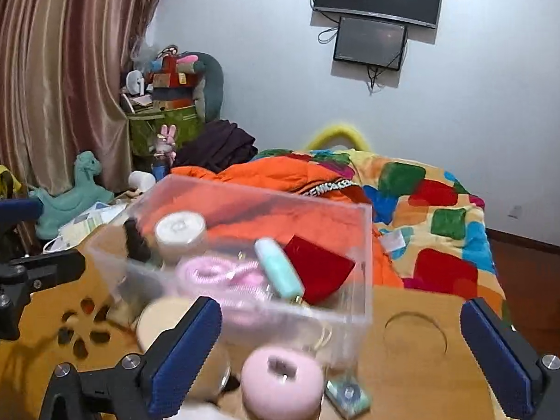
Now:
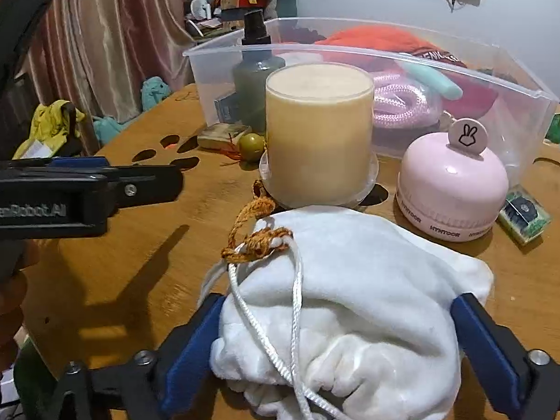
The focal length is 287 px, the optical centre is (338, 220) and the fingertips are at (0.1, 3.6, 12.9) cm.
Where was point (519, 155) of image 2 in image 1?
[352, 344]
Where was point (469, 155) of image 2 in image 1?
[283, 379]
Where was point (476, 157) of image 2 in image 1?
[290, 379]
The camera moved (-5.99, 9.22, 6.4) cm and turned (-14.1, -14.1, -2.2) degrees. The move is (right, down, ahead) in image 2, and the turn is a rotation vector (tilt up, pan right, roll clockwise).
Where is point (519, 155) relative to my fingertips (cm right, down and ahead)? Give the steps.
Same point in image 1: (352, 344)
Lens distortion: too large to triangulate
Depth: about 15.2 cm
Right of the camera: about 11.5 cm
Down from the camera: about -4.2 cm
Offset = (right, down, depth) - fingertips = (11.5, -4.2, 15.2) - (0.1, 3.6, 12.9) = (11.4, -7.8, 2.3) cm
Between the fingers? no
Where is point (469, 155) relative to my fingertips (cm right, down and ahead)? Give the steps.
Same point in image 1: (283, 379)
Lens distortion: too large to triangulate
Depth: about 12.9 cm
Right of the camera: about 6.5 cm
Down from the camera: about -3.2 cm
Offset = (right, down, depth) - fingertips = (6.5, -3.2, 12.9) - (0.1, 3.6, 12.9) = (6.4, -6.8, 0.0) cm
Between the fingers? no
